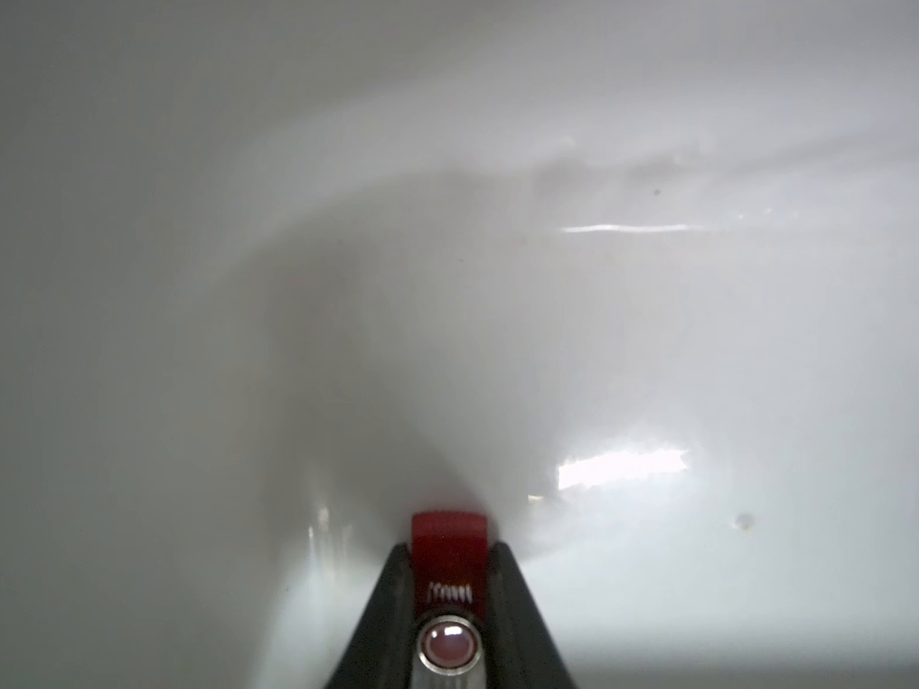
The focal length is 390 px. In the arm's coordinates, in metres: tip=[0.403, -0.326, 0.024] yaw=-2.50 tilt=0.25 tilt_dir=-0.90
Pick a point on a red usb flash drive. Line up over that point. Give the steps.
Red usb flash drive: pixel (449, 534)
Going straight down, the gripper lands at: (462, 560)
Offset right in the image ≈ -0.002 m
Offset up in the image ≈ 0.007 m
Image right, in the arm's axes = (cos(yaw), sin(yaw)) = (cos(-2.50), sin(-2.50)) = (-0.801, -0.598)
Image up, in the arm's axes = (-sin(yaw), cos(yaw)) = (0.598, -0.801)
Move = offset right × image right + offset up × image up = -0.002 × (-0.801, -0.598) + 0.007 × (0.598, -0.801) = (0.006, -0.004) m
Target = tip + move = (0.403, -0.326) + (0.006, -0.004) = (0.409, -0.330) m
Distance to move = √(0.006² + (-0.004)²) = 0.007 m
Lined up already (within 0.02 m)? 0.007 < 0.02, so yes
